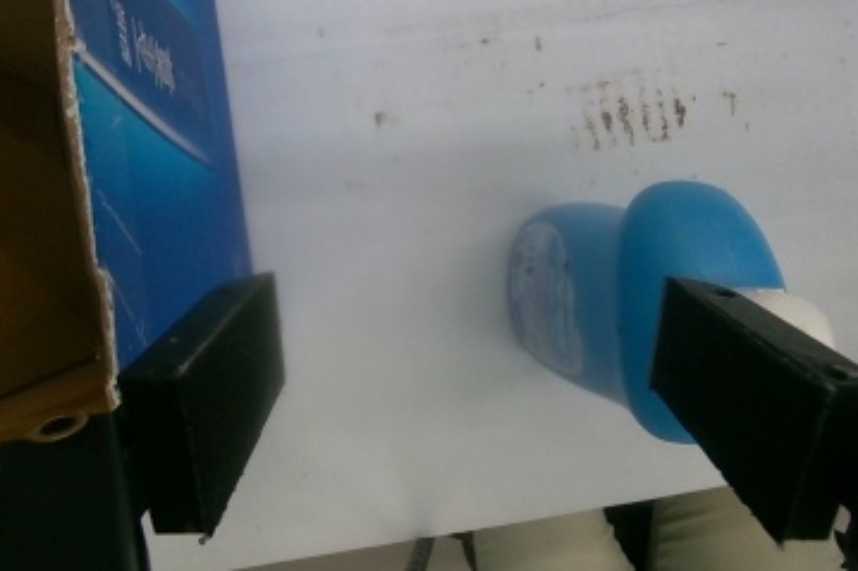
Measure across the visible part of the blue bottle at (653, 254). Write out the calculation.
True size ≈ 8.7 cm
Edges: (577, 383), (696, 184)
Size in the image = sqrt((696 - 577)^2 + (383 - 184)^2) = 232 px
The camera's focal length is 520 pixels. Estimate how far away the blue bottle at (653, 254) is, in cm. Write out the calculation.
Distance from the camera = focal length * true size / size in the image = 520 * 8.7 / 232 = 19.5 cm
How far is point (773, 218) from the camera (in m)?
0.32
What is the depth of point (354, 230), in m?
0.31
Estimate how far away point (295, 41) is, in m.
0.30
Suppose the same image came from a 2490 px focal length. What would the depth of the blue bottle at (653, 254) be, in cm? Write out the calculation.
Distance from the camera = focal length * true size / size in the image = 2490 * 8.7 / 232 = 93.4 cm
